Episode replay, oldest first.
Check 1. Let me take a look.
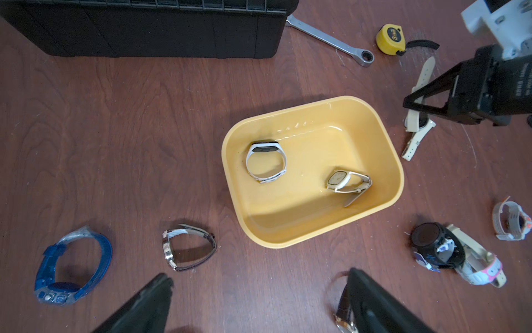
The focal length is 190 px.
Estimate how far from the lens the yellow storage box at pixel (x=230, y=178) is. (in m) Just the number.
0.247
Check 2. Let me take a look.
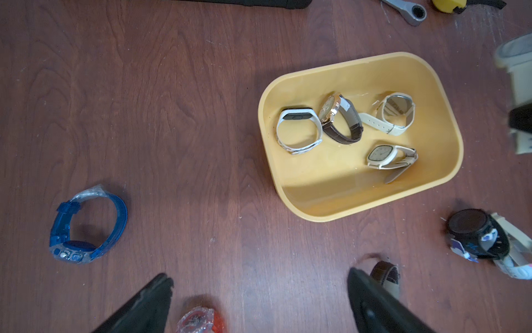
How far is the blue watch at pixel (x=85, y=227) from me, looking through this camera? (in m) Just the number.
0.229
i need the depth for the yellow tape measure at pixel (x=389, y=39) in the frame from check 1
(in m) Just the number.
0.383
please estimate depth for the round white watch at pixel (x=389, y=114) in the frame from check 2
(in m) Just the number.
0.294
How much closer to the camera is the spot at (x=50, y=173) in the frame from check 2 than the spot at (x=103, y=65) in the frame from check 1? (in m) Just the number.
0.082
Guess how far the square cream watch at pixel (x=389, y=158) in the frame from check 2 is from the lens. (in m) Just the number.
0.253
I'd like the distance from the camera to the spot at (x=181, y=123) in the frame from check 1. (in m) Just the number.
0.308
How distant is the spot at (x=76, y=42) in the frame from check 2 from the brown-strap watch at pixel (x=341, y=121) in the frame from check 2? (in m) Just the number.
0.396
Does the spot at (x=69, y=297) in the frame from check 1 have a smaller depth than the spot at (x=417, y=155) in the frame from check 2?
yes
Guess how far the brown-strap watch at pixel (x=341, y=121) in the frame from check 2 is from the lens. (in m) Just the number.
0.288
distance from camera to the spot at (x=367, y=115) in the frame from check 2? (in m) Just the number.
0.273
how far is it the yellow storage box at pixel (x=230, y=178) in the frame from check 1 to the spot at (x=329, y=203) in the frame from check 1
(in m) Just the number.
0.169
